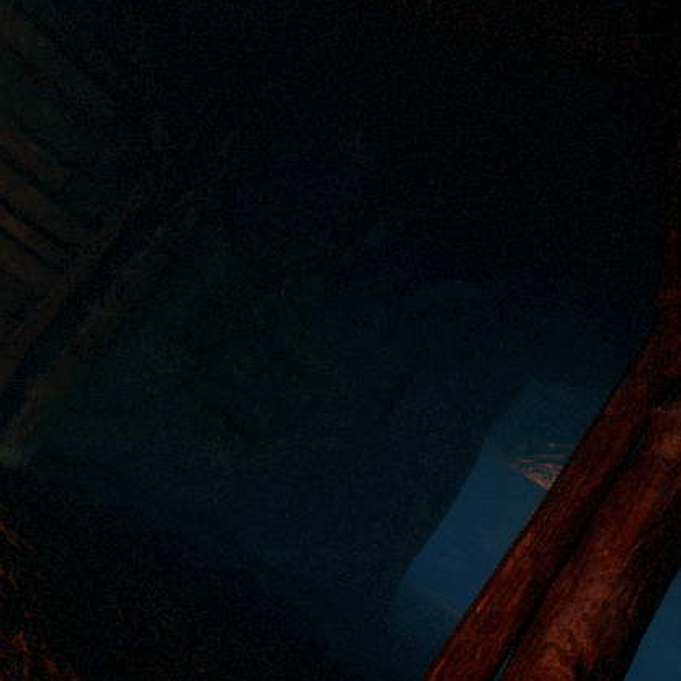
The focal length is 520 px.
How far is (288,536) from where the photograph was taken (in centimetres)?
693

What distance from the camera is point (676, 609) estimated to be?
75.0 feet

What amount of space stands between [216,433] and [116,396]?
4.09ft

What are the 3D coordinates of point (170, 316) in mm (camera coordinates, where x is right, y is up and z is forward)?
(-1875, 257, 5675)

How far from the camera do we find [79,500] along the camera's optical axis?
15.0ft

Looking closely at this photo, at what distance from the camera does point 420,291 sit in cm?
645

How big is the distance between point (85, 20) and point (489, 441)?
1482 cm

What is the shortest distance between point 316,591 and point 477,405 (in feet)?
11.9

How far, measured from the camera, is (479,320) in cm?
745

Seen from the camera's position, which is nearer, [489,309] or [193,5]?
[193,5]

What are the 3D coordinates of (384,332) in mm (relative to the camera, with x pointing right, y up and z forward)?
(558, 87, 6856)

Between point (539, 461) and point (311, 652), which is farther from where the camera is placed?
point (539, 461)

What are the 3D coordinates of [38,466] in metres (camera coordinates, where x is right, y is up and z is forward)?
(-2.84, -1.19, 4.68)

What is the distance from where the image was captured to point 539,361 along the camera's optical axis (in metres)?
7.62

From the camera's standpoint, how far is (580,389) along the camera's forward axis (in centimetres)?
780

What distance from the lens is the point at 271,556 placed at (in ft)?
22.5

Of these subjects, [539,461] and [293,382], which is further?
[539,461]

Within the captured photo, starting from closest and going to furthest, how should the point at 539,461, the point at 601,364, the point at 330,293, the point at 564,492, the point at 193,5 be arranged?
the point at 564,492, the point at 193,5, the point at 330,293, the point at 601,364, the point at 539,461

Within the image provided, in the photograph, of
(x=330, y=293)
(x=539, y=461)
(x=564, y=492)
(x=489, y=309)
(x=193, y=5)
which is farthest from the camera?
(x=539, y=461)

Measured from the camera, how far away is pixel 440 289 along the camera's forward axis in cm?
655

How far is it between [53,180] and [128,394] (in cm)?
231

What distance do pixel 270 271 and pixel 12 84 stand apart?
9.32 feet

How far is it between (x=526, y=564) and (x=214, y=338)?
4.51 meters
